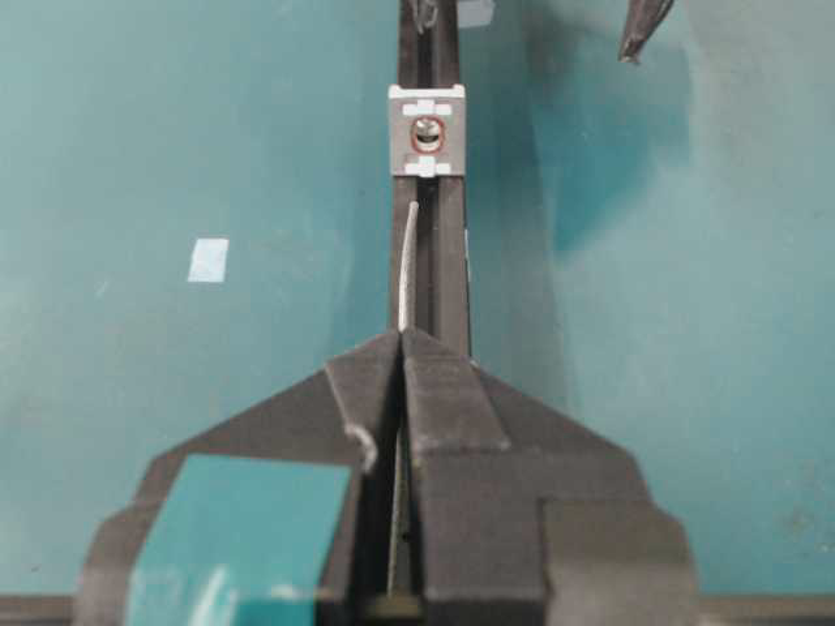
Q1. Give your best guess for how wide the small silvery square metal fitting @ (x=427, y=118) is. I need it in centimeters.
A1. 1.9 centimeters

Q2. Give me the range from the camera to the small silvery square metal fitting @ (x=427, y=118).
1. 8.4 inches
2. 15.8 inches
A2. 1. 8.4 inches

